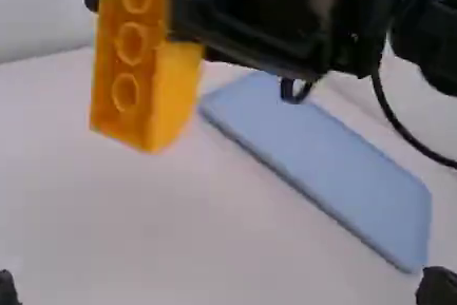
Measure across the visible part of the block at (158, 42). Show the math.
Physical size ≈ 3.3 cm
Edges: (96, 38), (202, 46)
Size in pixels = √((202 − 96)² + (46 − 38)²) = 106 px
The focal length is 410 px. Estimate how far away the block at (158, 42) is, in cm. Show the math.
Distance from the camera = focal length × physical size ÷ size in pixels = 410 × 3.3 ÷ 106 = 12.8 cm
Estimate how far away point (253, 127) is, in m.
0.62
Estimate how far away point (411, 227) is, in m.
0.61
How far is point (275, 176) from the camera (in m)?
0.56
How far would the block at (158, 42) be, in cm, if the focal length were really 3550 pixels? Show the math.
Distance from the camera = focal length × physical size ÷ size in pixels = 3550 × 3.3 ÷ 106 = 110.5 cm
